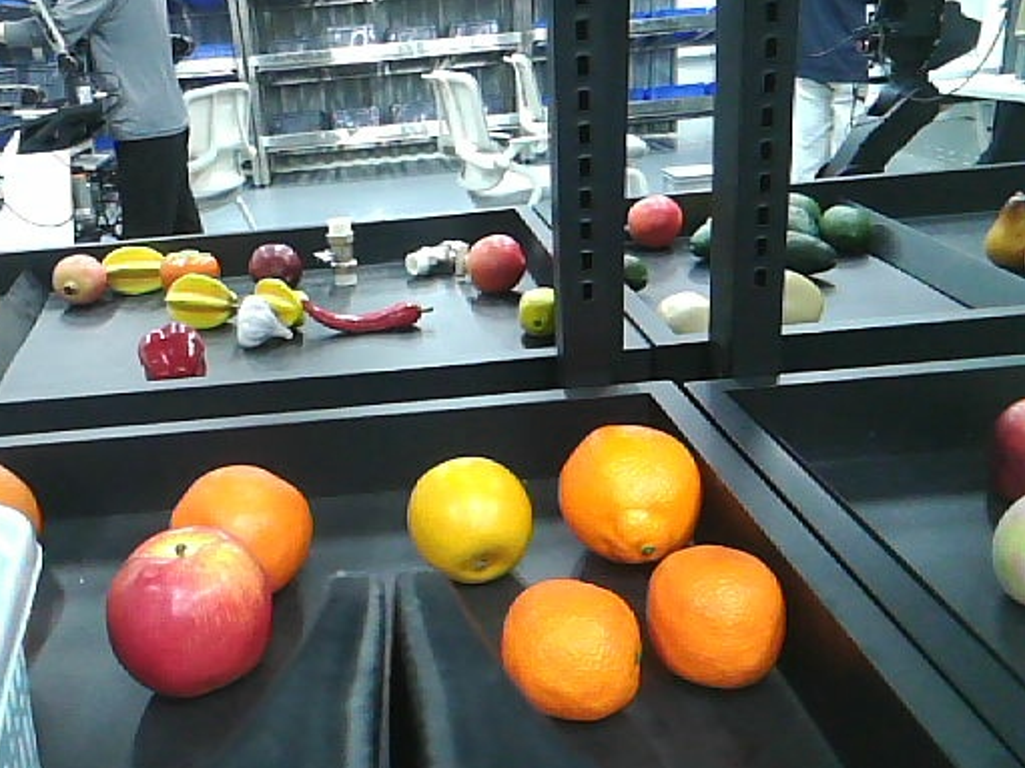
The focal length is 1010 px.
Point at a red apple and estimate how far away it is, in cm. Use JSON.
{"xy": [191, 608], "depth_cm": 57.2}
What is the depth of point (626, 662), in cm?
53.4
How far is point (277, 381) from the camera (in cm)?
92.7
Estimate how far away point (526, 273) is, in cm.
146.3
